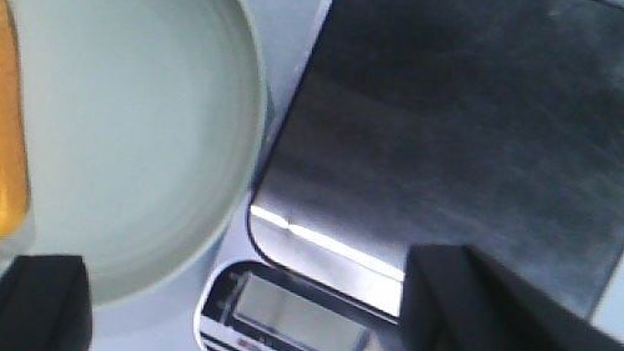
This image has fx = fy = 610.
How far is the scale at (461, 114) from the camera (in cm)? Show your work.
Actual span ~ 13.5 cm
Opposite edges: (277, 134), (612, 271)
Apparent span = sqrt((612 - 277)**2 + (271 - 134)**2) = 362 px
Depth = focal length * actual span / apparent span = 610 * 13.5 / 362 = 22.7 cm
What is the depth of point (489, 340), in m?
0.08
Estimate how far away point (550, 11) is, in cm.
23.3
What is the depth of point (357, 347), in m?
0.26
